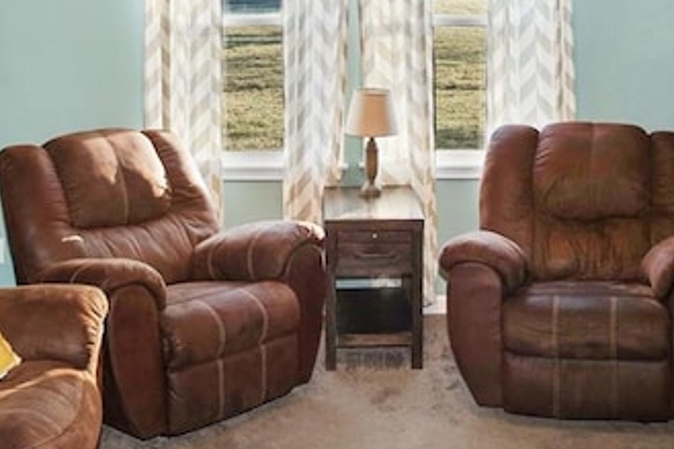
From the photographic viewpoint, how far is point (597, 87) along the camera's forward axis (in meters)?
6.14

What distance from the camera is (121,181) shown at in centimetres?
505

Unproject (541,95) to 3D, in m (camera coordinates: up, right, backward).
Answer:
(0.58, 0.93, -6.03)

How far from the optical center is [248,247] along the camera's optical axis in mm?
4970

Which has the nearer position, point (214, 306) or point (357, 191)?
point (214, 306)

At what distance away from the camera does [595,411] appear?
4561 mm

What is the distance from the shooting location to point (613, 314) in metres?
4.49

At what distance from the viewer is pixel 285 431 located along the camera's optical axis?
15.0ft

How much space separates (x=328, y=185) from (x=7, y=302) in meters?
2.29

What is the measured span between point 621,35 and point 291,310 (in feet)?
7.54

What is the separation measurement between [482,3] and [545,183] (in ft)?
4.67

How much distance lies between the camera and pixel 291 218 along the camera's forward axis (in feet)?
19.9

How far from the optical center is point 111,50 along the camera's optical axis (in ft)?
19.9

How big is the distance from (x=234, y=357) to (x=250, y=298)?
0.23m

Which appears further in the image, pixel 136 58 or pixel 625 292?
pixel 136 58

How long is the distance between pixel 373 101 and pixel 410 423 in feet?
4.87

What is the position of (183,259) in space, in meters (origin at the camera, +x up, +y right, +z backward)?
(-0.13, -0.59, -5.15)

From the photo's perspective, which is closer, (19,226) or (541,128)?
(19,226)

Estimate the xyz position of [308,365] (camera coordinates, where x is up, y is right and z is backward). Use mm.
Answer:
(-528, -107, -4987)

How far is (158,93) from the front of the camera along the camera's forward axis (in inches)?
234

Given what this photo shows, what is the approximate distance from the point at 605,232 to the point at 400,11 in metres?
1.48
